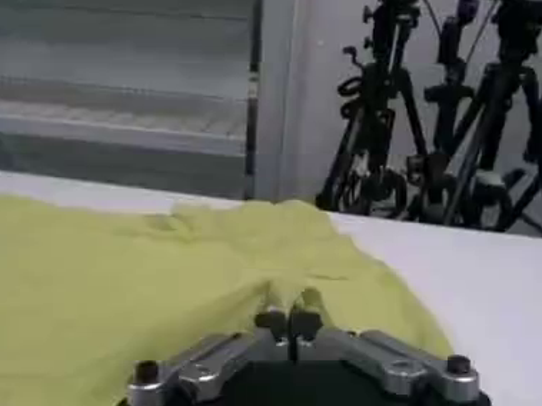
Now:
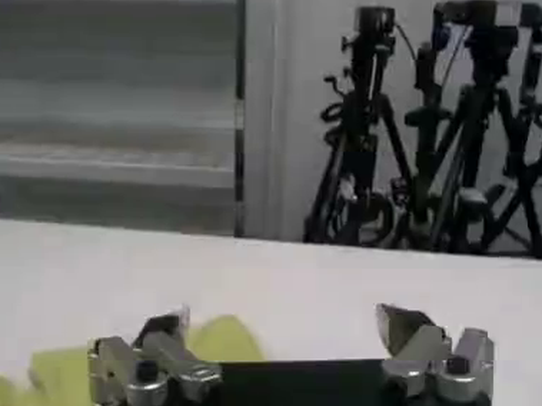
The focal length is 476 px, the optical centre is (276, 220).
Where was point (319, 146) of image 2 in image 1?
[334, 122]
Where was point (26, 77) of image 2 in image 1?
[42, 37]
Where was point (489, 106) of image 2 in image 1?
[514, 86]
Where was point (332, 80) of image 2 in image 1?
[351, 51]
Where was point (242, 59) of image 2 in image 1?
[259, 22]
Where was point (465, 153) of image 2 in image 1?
[485, 134]
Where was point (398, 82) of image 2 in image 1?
[419, 59]
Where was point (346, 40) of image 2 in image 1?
[368, 10]
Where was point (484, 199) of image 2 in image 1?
[501, 183]
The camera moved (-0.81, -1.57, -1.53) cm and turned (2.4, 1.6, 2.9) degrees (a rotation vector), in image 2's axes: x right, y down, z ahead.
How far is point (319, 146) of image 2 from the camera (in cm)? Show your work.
Same point in image 1: (334, 122)
Lens distortion: small
Corrected for the turn = (334, 122) rotated by (-2.4, -1.6, -2.9) degrees = (316, 140)
Disparity in y = 140 - 146 = -6 px, too small to triangulate
Depth: about 145.6 cm
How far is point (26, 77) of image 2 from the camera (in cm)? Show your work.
Same point in image 1: (42, 37)
Lens distortion: small
Corrected for the turn = (42, 37) rotated by (-2.4, -1.6, -2.9) degrees = (20, 69)
Disparity in y = 69 - 77 = -8 px, too small to triangulate
Depth: about 131.4 cm
